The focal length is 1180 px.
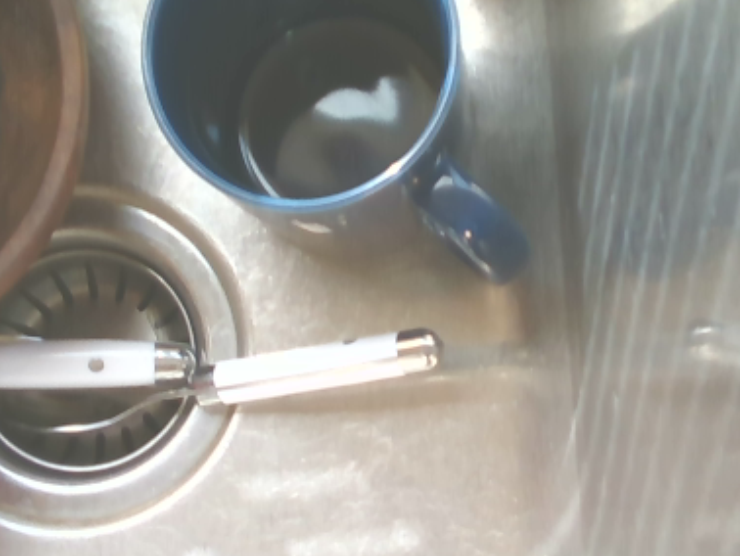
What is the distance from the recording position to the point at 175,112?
0.331 metres

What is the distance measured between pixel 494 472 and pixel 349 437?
0.051 meters

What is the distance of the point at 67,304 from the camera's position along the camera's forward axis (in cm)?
40.9

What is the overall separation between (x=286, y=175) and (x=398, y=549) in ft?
0.434

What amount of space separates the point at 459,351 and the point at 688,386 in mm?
136

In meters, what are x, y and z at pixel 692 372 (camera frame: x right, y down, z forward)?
(0.074, 0.022, 0.270)

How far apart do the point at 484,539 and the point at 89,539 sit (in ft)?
0.439

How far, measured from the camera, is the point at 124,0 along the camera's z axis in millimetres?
416

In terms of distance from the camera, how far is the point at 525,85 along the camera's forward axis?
41.0 centimetres

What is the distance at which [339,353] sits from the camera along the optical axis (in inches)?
15.55

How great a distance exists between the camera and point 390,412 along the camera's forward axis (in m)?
0.402

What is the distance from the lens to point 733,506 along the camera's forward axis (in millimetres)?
247

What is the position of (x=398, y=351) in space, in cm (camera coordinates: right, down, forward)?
(0.9, 2.4, 39.0)

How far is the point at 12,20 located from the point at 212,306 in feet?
0.376

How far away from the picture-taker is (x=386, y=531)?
1.308ft

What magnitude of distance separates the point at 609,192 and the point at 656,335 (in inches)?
2.15

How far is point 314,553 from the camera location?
399 millimetres

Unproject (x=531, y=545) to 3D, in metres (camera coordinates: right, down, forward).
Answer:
(0.055, 0.090, 0.397)
